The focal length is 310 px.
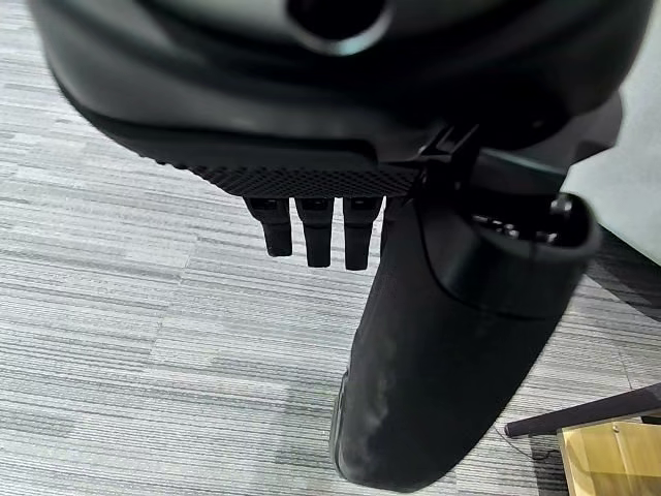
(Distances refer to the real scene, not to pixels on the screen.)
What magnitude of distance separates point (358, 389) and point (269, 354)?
48.6cm

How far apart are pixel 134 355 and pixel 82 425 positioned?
111mm

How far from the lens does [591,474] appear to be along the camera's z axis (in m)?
0.453

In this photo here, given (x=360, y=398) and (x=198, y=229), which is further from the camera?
(x=198, y=229)

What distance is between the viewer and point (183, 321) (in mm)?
550

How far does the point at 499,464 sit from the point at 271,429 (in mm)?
361

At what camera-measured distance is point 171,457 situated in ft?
1.492

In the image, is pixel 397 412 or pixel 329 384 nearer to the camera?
pixel 397 412

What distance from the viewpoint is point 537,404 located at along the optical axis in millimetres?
542

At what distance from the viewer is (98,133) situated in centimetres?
73.2

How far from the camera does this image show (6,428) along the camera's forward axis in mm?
445

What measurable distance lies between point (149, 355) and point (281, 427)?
0.804ft

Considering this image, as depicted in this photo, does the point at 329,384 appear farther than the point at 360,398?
Yes

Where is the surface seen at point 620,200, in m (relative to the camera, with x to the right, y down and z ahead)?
(0.506, -0.103, 0.583)

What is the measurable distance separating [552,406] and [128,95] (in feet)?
2.257

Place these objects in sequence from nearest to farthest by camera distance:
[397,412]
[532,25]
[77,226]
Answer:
1. [532,25]
2. [397,412]
3. [77,226]

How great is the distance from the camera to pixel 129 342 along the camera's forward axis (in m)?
0.524

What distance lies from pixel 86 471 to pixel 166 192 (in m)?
0.499

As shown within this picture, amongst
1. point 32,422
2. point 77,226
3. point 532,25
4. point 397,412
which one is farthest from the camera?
point 77,226

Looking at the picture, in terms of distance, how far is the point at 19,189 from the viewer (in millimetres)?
639

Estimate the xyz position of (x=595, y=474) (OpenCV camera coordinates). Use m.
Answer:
(0.361, 0.314, 0.451)

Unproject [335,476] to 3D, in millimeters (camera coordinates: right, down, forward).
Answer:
(-15, 323, 465)

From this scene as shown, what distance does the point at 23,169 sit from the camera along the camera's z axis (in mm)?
664
